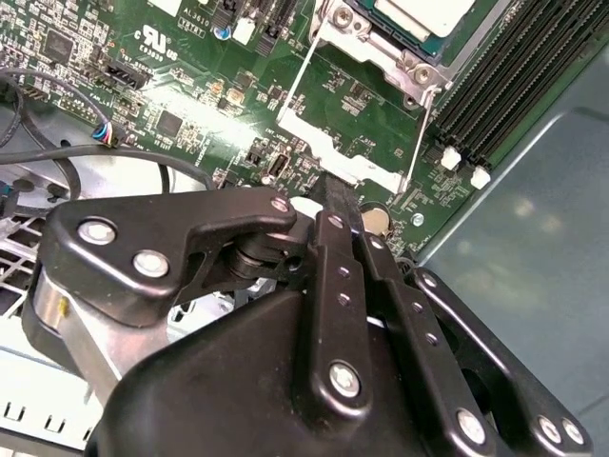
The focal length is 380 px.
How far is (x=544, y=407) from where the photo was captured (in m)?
0.087

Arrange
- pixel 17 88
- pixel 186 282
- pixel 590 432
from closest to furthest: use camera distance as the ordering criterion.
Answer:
1. pixel 186 282
2. pixel 590 432
3. pixel 17 88

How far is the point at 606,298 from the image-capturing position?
129 millimetres

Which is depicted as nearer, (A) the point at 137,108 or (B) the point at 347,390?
(B) the point at 347,390

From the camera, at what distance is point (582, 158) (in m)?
0.163

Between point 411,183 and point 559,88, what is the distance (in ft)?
0.277

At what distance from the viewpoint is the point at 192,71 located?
182 millimetres

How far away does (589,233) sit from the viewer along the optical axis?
145mm

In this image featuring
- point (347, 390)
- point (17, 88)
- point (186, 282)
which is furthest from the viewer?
point (17, 88)

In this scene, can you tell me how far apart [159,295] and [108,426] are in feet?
0.073

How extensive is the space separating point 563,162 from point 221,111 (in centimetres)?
16.5

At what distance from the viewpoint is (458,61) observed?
0.179 m

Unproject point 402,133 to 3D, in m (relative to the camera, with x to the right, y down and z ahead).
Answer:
(0.052, -0.049, 0.198)

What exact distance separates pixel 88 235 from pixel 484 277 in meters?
0.173

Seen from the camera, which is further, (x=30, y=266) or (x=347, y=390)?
(x=30, y=266)

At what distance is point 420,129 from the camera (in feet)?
0.645

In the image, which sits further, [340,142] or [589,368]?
[340,142]

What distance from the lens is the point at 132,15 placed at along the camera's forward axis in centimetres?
17.0

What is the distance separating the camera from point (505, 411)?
0.089 metres

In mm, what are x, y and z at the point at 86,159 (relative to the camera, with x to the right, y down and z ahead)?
(-125, -39, 217)

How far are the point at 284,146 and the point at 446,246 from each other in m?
0.110

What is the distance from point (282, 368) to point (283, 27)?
156mm

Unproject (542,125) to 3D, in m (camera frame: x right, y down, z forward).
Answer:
(0.123, -0.052, 0.191)
